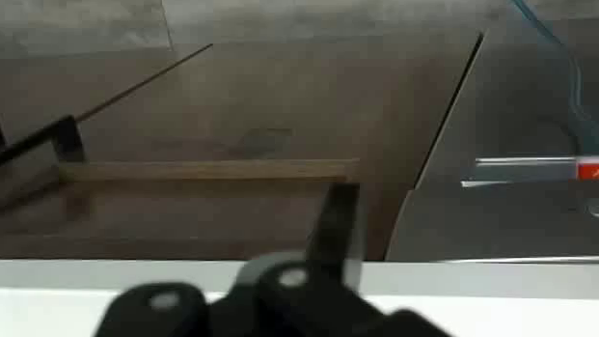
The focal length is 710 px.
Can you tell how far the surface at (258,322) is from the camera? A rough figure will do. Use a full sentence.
The surface at (258,322) sits 0.11m from the camera.

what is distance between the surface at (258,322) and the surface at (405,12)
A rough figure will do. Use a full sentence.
In the real scene, the surface at (258,322) and the surface at (405,12) are separated by 1.13m, point to point.

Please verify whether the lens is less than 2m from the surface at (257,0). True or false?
True.

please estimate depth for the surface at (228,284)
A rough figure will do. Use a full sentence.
The surface at (228,284) has a depth from the camera of 0.47m.

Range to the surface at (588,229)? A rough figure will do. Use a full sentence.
The surface at (588,229) lies at roughly 0.44m from the camera.

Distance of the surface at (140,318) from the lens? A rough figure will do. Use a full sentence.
From the lens, the surface at (140,318) is about 0.11m away.

